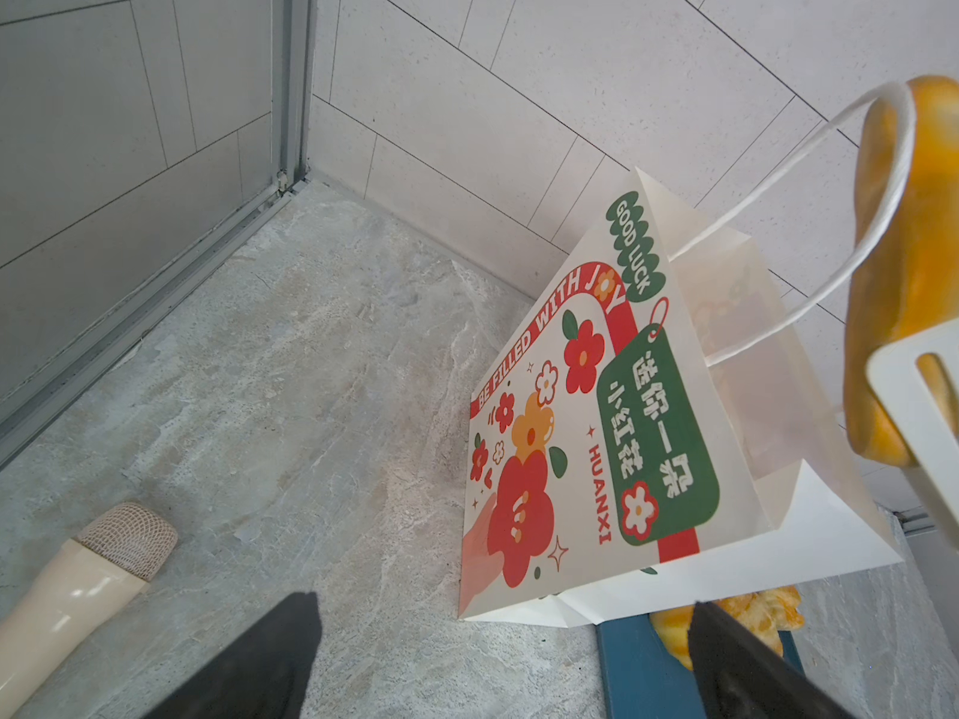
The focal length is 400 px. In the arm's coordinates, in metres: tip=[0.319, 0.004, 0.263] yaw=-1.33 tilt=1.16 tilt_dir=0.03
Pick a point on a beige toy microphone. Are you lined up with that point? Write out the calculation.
Beige toy microphone: pixel (107, 562)
Spot straight below the gripper: (338, 681)
Gap right in the picture ≈ -0.139 m
Gap up in the picture ≈ 0.046 m
Picture right, in the arm's axes = (cos(yaw), sin(yaw)) = (cos(-1.33), sin(-1.33)) = (0.238, -0.971)
Picture up, in the arm's axes = (-sin(yaw), cos(yaw)) = (0.971, 0.238)
Move = gap right * picture right + gap up * picture up = -0.139 * (0.238, -0.971) + 0.046 * (0.971, 0.238) = (0.012, 0.146) m
Goal = tip + move = (0.319, 0.004) + (0.012, 0.146) = (0.331, 0.150) m
Distance to move = sqrt(0.012^2 + 0.146^2) = 0.146 m
Lined up (within 0.02 m)? 0.146 >= 0.02, so no
